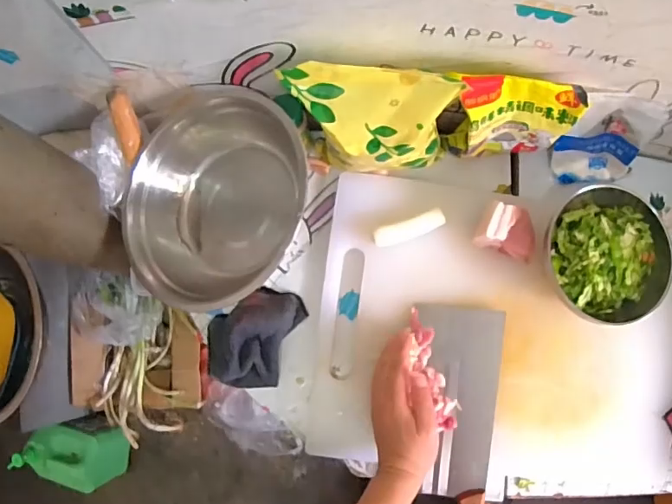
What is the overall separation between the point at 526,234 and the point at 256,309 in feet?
0.999

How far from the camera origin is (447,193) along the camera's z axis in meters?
0.596

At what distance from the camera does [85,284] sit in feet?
3.597

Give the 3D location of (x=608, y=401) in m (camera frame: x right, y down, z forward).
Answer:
(0.309, 0.161, 0.533)

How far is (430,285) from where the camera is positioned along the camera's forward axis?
22.61 inches

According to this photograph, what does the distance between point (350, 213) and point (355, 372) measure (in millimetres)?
176

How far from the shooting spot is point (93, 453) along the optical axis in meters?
1.015

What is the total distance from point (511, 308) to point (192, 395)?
70.6 centimetres

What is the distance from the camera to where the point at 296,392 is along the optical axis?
0.578 metres

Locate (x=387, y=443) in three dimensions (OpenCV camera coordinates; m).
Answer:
(0.048, 0.183, 0.487)

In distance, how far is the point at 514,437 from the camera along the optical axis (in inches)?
21.45

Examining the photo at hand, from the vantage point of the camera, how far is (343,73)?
0.435 meters

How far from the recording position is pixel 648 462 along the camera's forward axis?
20.67 inches

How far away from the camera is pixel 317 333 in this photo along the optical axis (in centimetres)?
57.6

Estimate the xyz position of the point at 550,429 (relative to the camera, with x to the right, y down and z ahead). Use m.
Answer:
(0.240, 0.194, 0.541)
